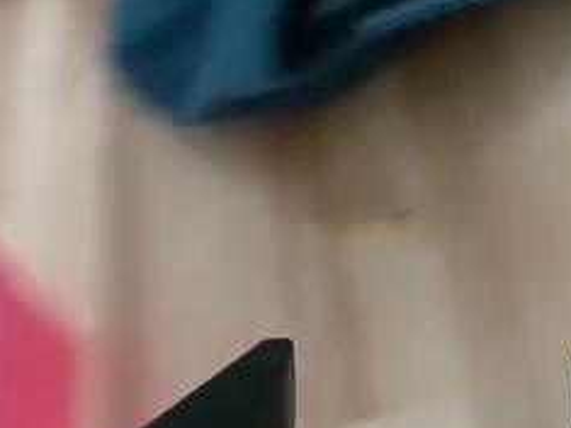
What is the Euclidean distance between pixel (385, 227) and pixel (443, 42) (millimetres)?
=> 84
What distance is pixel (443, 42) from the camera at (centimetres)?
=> 31.6
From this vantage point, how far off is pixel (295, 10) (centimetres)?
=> 30.6
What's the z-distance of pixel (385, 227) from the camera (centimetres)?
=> 28.6
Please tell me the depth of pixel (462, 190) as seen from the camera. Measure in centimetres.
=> 28.2
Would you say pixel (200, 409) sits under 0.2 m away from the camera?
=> yes
